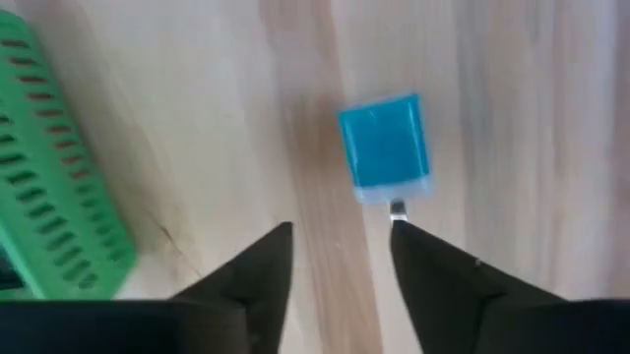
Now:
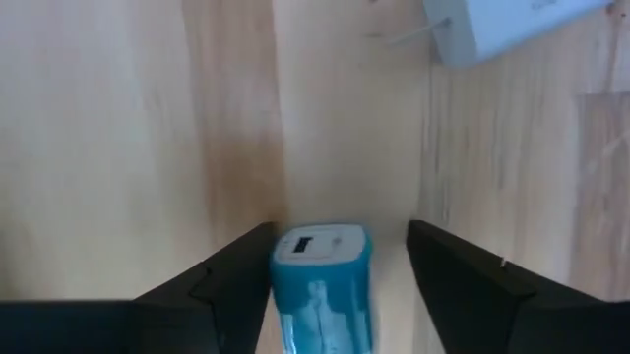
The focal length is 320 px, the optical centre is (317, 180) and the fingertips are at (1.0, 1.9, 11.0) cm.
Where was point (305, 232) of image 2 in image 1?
[363, 107]
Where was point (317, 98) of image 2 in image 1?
out of view
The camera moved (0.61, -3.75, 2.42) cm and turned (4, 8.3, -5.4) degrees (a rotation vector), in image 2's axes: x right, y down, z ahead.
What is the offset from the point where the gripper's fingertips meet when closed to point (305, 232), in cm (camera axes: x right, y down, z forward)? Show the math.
Match in image 1: (363, 107)
Lens distortion: small
Corrected for the turn = (363, 107) rotated by (-4, -8.3, 5.4) degrees = (322, 133)
Disparity in y = 133 − 232 = -99 px
Pixels from centre = 133 − 180 = -47 px
Depth = (focal length × move down − pixels from centre × move ahead) ÷ disparity = (320 × (-3.75) − (-47) × 2.42) ÷ (-99) = (-1200 − (-113.74)) ÷ (-99) = -1086.26 ÷ (-99) = 11.0 cm
Right of the camera = (x − centre x) × depth ÷ focal length = (305 − 317) × 11.0 ÷ 320 = -0.4 cm
Down from the camera = (y − centre y) × depth ÷ focal length = (232 − 180) × 11.0 ÷ 320 = 1.8 cm
Offset = (right, down, depth) − fingertips = (-0.4, 1.8, 11.0) − (1.0, 1.9, 11.0) = (-1.4, -0.1, 0.0) cm
Is that point where the fingertips would close? yes
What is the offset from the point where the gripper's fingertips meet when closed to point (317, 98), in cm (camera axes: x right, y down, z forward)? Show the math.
Match in image 1: out of view, so can't triangulate
Depth by eye ≈ 9.7 cm
Right of the camera = (x − centre x) × depth ÷ focal length = (317 − 317) × 9.7 ÷ 320 = 0.0 cm
Down from the camera = (y − centre y) × depth ÷ focal length = (98 − 180) × 9.7 ÷ 320 = -2.5 cm
Offset = (right, down, depth) − fingertips = (0.0, -2.5, 9.7) − (1.0, 1.9, 11.0) = (-1.0, -4.4, -1.3) cm
Is that point where the fingertips would close? no
